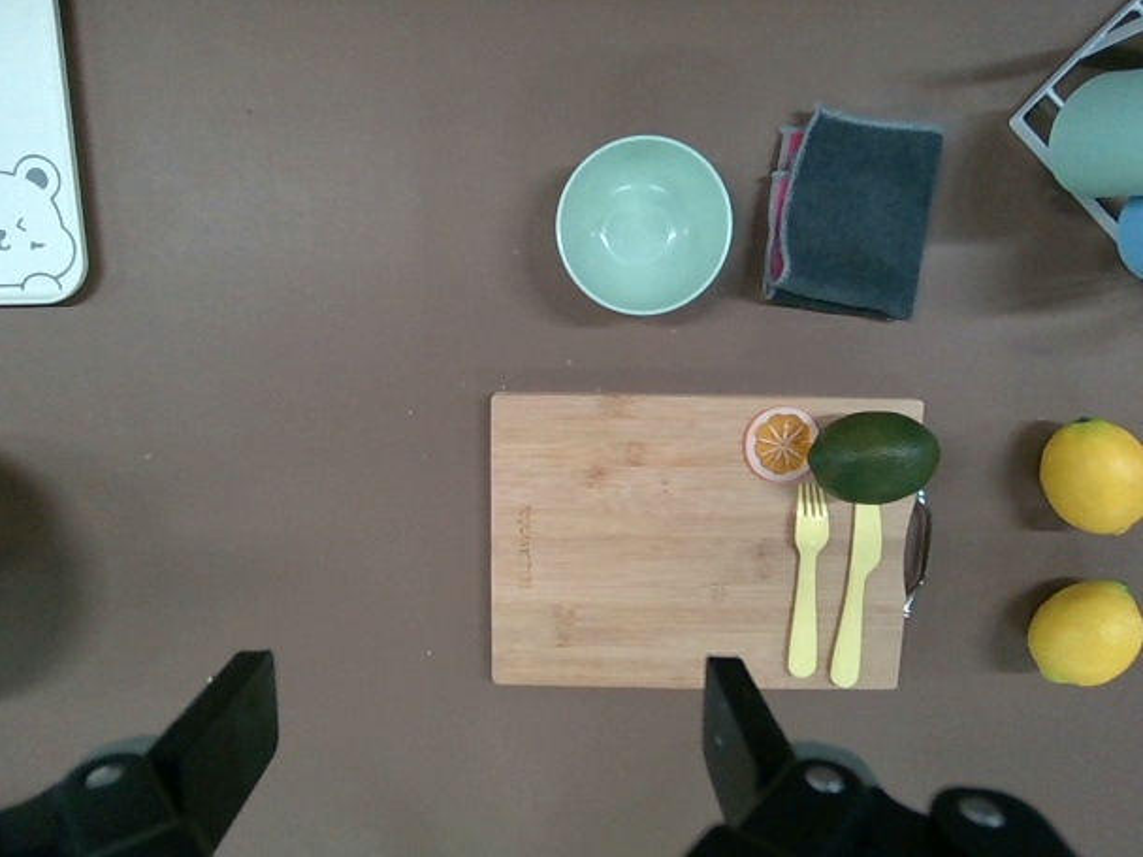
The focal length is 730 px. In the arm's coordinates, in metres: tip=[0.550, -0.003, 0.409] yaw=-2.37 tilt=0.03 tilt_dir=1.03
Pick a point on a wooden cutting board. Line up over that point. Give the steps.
Wooden cutting board: at (643, 550)
Spot straight below the gripper: (543, 421)
Gap right in the picture ≈ 0.076 m
Gap up in the picture ≈ -0.104 m
Picture right, in the arm's axes = (cos(yaw), sin(yaw)) = (cos(-2.37), sin(-2.37)) = (-0.717, -0.697)
Picture up, in the arm's axes = (-sin(yaw), cos(yaw)) = (0.697, -0.717)
Move = gap right · picture right + gap up · picture up = 0.076 · (-0.717, -0.697) + (-0.104) · (0.697, -0.717) = (-0.127, 0.022) m
New position = tip + move = (0.550, -0.003) + (-0.127, 0.022) = (0.423, 0.019) m
Length of the move = √((-0.127)² + 0.022²) = 0.129 m
Lined up to begin with (within 0.02 m)? 0.129 ≥ 0.02, so no
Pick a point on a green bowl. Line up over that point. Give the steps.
Green bowl: at (643, 211)
Spot straight below the gripper: (543, 421)
Gap right in the picture ≈ 0.075 m
Gap up in the picture ≈ 0.154 m
Picture right, in the arm's axes = (cos(yaw), sin(yaw)) = (cos(-2.37), sin(-2.37)) = (-0.717, -0.697)
Picture up, in the arm's axes = (-sin(yaw), cos(yaw)) = (0.697, -0.717)
Move = gap right · picture right + gap up · picture up = 0.075 · (-0.717, -0.697) + 0.154 · (0.697, -0.717) = (0.054, -0.163) m
New position = tip + move = (0.550, -0.003) + (0.054, -0.163) = (0.604, -0.166) m
Length of the move = √(0.054² + (-0.163)²) = 0.172 m
Lined up to begin with (within 0.02 m)? 0.172 ≥ 0.02, so no
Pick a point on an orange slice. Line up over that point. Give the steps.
Orange slice: at (780, 434)
Spot straight below the gripper: (543, 421)
Gap right in the picture ≈ 0.179 m
Gap up in the picture ≈ -0.011 m
Picture right, in the arm's axes = (cos(yaw), sin(yaw)) = (cos(-2.37), sin(-2.37)) = (-0.717, -0.697)
Picture up, in the arm's axes = (-sin(yaw), cos(yaw)) = (0.697, -0.717)
Move = gap right · picture right + gap up · picture up = 0.179 · (-0.717, -0.697) + (-0.011) · (0.697, -0.717) = (-0.136, -0.117) m
New position = tip + move = (0.550, -0.003) + (-0.136, -0.117) = (0.414, -0.120) m
Length of the move = √((-0.136)² + (-0.117)²) = 0.179 m
Lined up to begin with (within 0.02 m)? 0.179 ≥ 0.02, so no
